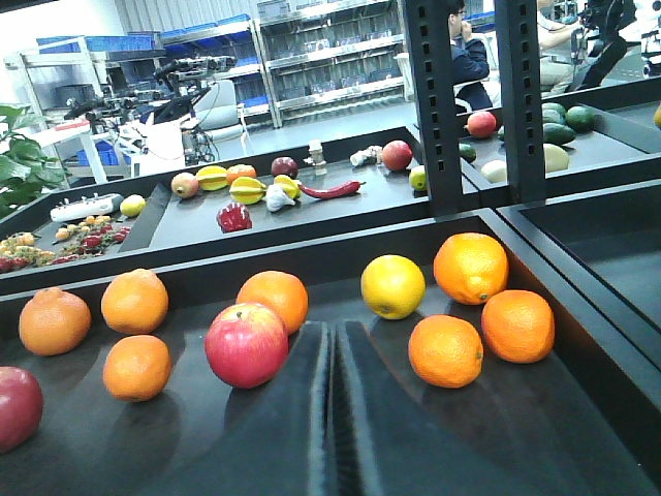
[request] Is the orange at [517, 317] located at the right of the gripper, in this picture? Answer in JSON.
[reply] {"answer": true}
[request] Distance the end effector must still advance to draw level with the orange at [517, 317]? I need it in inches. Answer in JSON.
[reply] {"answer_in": 14}
